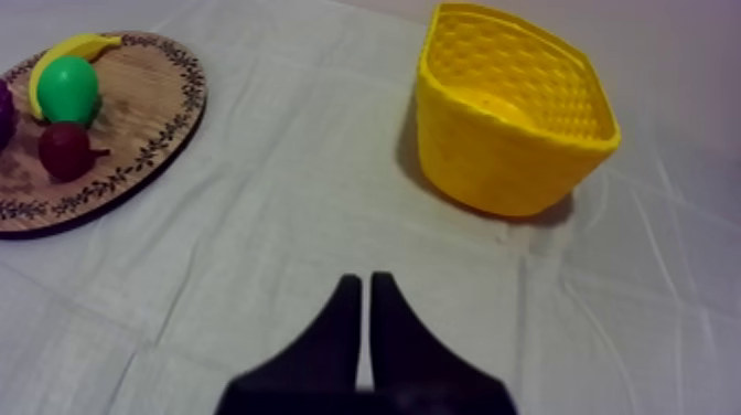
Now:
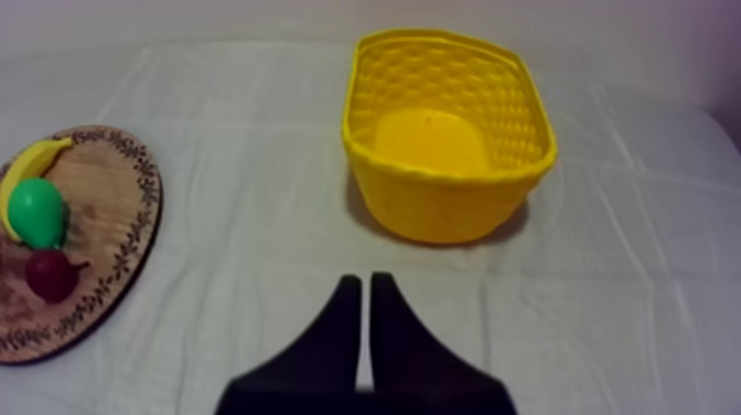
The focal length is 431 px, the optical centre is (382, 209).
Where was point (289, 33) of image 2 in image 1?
[360, 0]
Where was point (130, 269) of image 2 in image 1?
[154, 164]
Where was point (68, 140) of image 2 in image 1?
[117, 40]
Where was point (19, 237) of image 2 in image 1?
[41, 111]
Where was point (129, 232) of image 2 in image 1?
[162, 130]
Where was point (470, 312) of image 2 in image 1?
[508, 285]
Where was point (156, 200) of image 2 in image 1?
[198, 107]
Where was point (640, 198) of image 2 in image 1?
[676, 224]
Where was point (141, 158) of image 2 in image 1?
[191, 68]
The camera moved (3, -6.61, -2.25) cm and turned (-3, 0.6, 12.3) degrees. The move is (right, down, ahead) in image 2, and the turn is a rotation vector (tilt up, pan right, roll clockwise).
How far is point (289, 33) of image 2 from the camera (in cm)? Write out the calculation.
Match in image 1: (360, 0)
Lens distortion: too large to triangulate
Estimated depth ≈ 59.7 cm
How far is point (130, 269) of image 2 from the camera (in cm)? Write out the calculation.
Match in image 1: (154, 164)
Lens distortion: too large to triangulate
Estimated depth ≈ 33.1 cm
